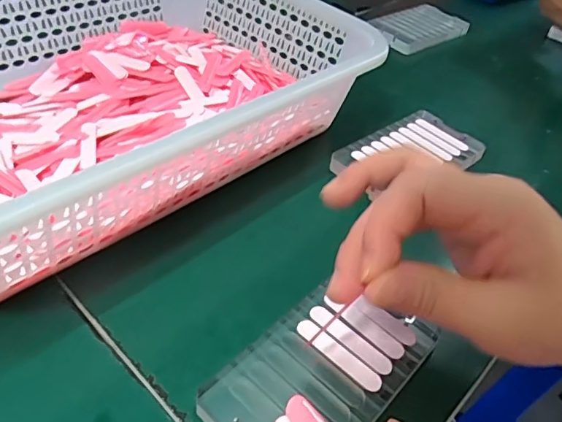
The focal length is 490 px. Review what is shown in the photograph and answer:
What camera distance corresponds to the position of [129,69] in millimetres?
403

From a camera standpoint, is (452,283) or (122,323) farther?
(122,323)

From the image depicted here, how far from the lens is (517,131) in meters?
0.462

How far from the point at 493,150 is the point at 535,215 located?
293mm

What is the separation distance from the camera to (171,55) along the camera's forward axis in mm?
414

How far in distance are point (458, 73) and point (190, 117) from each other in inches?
12.71

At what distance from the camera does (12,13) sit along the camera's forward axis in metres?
0.397

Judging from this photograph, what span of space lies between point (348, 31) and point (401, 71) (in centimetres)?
14.4

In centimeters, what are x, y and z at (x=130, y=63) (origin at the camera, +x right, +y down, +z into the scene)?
(-12.4, -12.1, 40.6)

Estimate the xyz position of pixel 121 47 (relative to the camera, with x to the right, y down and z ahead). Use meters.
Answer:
(-0.140, -0.143, 0.432)

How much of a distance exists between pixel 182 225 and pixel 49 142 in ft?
0.372

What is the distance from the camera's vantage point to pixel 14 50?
1.336ft

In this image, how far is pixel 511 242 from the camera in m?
0.182

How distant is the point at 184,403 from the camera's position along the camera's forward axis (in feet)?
0.775

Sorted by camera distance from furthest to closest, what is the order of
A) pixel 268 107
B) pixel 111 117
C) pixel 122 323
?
pixel 111 117 → pixel 268 107 → pixel 122 323

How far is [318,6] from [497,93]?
222mm

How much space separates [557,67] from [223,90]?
40.0 cm

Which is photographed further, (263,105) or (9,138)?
(9,138)

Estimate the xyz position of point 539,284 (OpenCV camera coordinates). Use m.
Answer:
(0.096, 0.027, 0.182)

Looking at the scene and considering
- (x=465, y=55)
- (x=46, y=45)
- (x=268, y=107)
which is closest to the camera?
(x=268, y=107)

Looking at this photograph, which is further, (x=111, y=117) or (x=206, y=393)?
(x=111, y=117)

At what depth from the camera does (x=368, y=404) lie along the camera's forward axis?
0.236 meters

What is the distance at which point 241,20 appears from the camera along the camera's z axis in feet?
1.550
